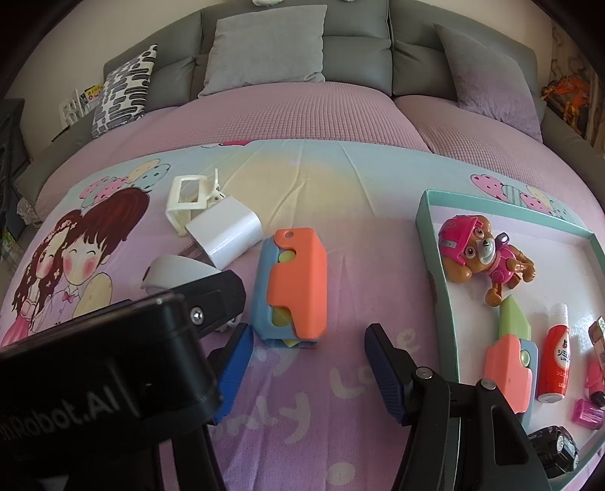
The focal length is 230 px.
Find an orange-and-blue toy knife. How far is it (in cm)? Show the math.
Position in the image: (291, 291)
Edges: (254, 287), (327, 287)
Apparent size = 327 - 254 = 73 px
Physical size ≈ 4.0 cm
Depth = focal length × physical size / apparent size = 230 × 4.0 / 73 = 12.6 cm
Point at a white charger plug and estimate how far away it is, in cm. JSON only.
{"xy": [224, 232], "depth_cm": 14.2}
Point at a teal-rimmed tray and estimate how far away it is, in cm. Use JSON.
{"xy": [434, 264], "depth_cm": 12.4}
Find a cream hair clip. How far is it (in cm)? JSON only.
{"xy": [188, 201], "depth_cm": 16.3}
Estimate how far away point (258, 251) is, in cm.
16.1
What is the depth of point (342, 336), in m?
0.124
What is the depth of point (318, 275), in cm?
12.7
